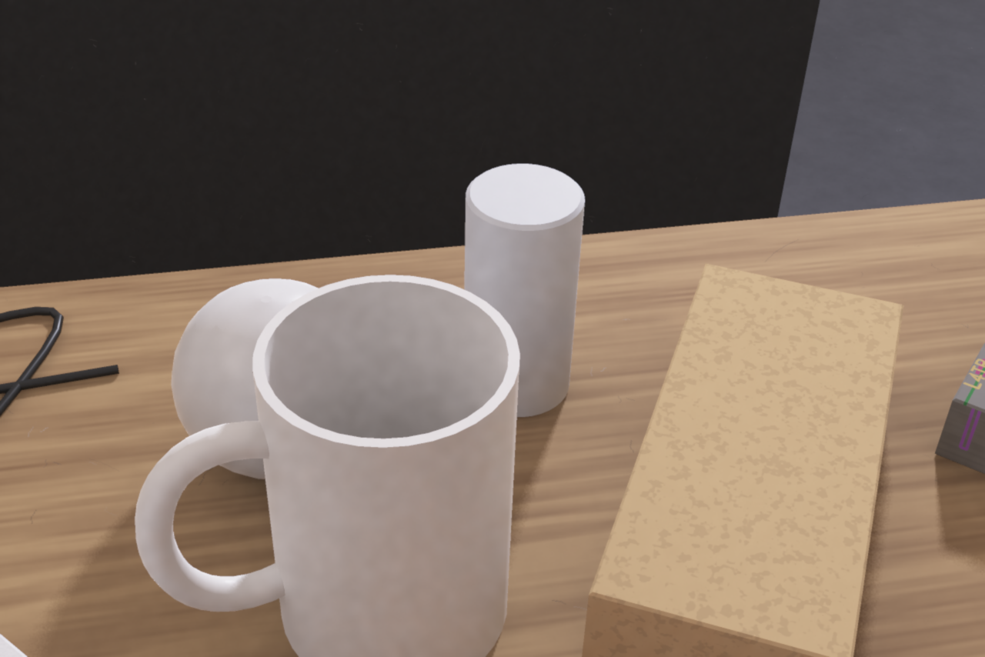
Q: Taking depth into account, what's the distance between pixel 452,498 and the cylinder at 529,269?
A: 4.6 inches
Q: what's the real distance pixel 494,592 to the mug at 367,504
A: 2.6 inches
Q: How much distance separates the camera from the cylinder at 529,269?
A: 17.0 inches
